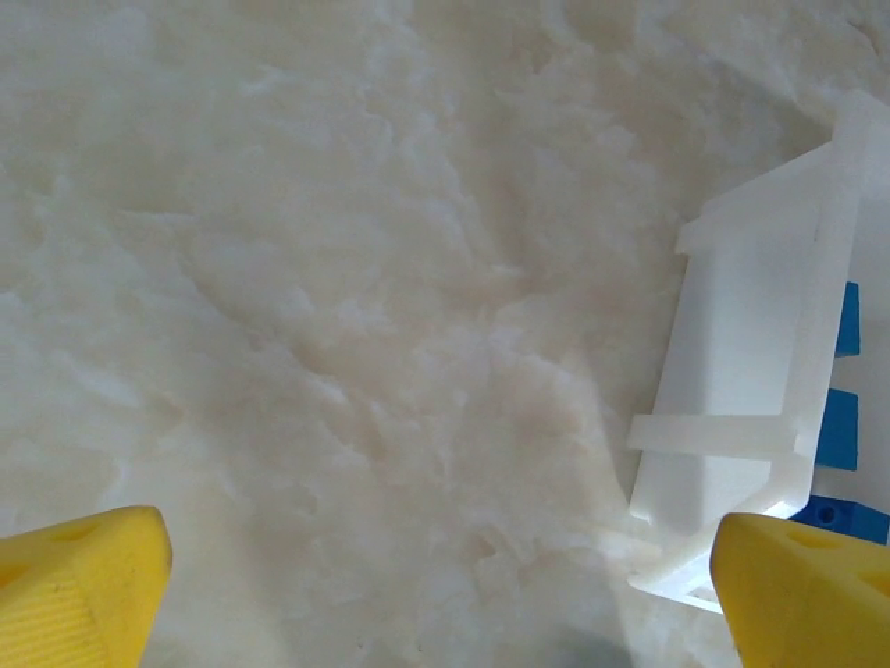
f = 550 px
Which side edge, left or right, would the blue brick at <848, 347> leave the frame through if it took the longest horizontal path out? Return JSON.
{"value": "left"}

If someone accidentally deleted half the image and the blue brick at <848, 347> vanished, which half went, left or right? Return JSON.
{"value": "right"}

